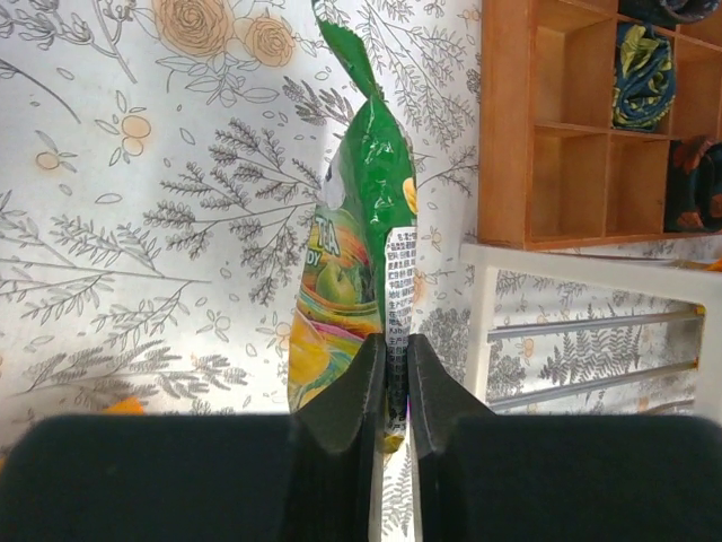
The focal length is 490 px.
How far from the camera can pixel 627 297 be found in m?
0.469

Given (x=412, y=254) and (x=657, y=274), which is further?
(x=657, y=274)

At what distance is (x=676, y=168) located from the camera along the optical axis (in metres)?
0.384

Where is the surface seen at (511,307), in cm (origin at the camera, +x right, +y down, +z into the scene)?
(12.6, 3.1, 39.4)

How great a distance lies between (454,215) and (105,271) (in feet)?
0.737

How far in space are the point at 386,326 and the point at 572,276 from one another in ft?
0.604

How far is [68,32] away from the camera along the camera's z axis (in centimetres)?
24.0

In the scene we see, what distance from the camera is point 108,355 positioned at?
264 mm

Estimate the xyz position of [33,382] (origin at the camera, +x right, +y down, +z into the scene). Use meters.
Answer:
(-0.160, 0.055, 0.251)

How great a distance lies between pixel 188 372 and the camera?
0.284 meters

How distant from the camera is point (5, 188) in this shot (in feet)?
0.779

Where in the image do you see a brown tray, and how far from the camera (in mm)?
[508,124], 329 mm

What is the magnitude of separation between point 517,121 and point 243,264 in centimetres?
20.3

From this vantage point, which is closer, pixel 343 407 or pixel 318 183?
pixel 343 407

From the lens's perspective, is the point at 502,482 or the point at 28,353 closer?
the point at 502,482

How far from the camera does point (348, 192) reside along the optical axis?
143 mm

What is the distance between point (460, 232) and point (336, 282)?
0.216m

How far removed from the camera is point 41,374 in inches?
9.93
